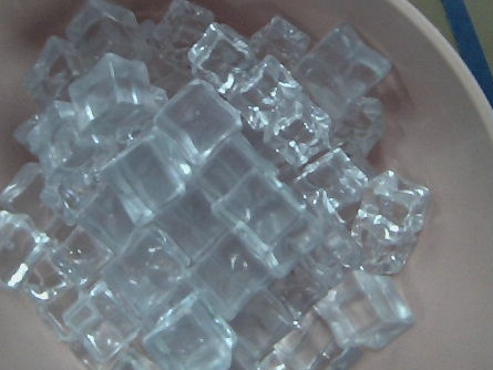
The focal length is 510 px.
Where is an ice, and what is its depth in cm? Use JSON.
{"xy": [366, 312], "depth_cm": 19.2}
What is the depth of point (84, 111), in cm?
18.8
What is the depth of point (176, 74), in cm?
19.6
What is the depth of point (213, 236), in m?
0.189
